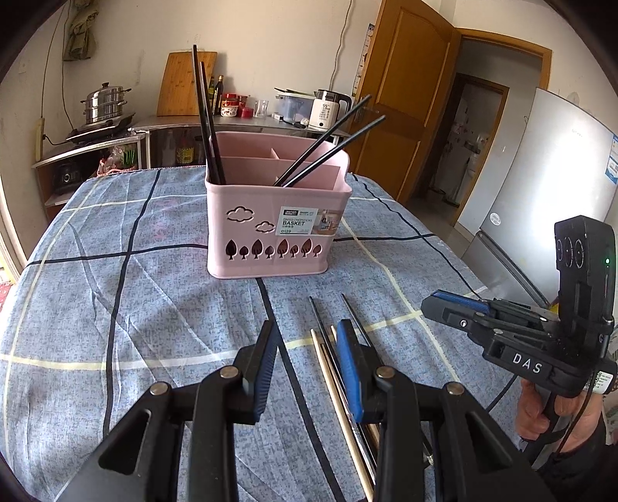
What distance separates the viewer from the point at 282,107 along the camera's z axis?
1.194m

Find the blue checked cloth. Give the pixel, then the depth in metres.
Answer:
(116, 294), 0.191 metres

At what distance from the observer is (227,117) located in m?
1.109

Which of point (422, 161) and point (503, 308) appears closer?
point (503, 308)

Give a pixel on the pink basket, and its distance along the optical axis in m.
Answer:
(276, 228), 0.232 m

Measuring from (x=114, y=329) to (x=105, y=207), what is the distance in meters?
0.273

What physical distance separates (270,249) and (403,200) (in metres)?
1.885

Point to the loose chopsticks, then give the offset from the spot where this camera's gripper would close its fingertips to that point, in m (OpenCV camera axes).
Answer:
(328, 348), offset (0.022, 0.041, 0.079)

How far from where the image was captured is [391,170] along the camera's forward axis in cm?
157.8

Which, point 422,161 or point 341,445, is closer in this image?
point 341,445

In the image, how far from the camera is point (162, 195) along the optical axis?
352 millimetres

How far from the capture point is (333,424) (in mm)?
156

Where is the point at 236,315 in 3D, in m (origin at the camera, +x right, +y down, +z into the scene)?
(-0.065, 0.047, 0.215)

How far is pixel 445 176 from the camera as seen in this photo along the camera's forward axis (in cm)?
303.8

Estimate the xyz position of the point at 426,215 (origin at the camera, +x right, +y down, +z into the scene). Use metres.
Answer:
(1.445, -0.602, 2.537)

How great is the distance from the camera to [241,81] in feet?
3.626

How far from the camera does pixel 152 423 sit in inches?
1.88

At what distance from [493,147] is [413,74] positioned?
60.98 inches

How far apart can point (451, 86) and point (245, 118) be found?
156.7 centimetres

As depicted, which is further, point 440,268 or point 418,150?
point 418,150
